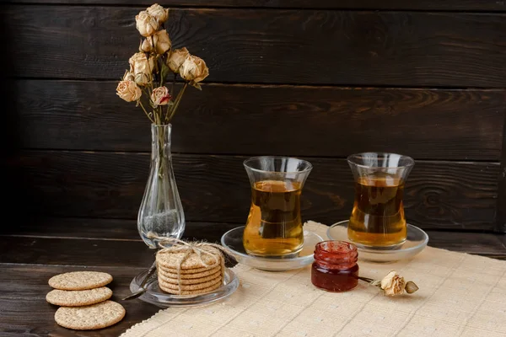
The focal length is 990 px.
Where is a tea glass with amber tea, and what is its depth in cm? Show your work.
Pixel: (275, 205)
Endpoints: (271, 257), (278, 157)
Size in pixels = √((278 - 271)² + (257 - 157)²) = 100 px
Real size ≈ 11.4 cm
Depth = focal length × real size / size in pixels = 990 × 11.4 / 100 = 112.9 cm
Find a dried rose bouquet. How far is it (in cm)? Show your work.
Pixel: (158, 69)
Endpoints: (157, 3), (159, 124)
Size in pixels = √((159 - 157)² + (124 - 3)²) = 121 px
Real size ≈ 14.2 cm
Depth = focal length × real size / size in pixels = 990 × 14.2 / 121 = 116.2 cm
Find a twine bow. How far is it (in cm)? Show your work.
Pixel: (189, 252)
Endpoints: (148, 237), (234, 259)
Size in pixels = √((234 - 148)² + (259 - 237)²) = 89 px
Real size ≈ 9.8 cm
Depth = focal length × real size / size in pixels = 990 × 9.8 / 89 = 109.0 cm
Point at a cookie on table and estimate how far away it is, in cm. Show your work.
Pixel: (90, 316)
Endpoints: (55, 319), (125, 312)
Size in pixels = √((125 - 55)² + (319 - 312)²) = 70 px
Real size ≈ 7.3 cm
Depth = focal length × real size / size in pixels = 990 × 7.3 / 70 = 103.2 cm
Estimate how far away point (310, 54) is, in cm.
131.7
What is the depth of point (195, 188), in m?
1.38
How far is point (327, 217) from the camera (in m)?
1.38
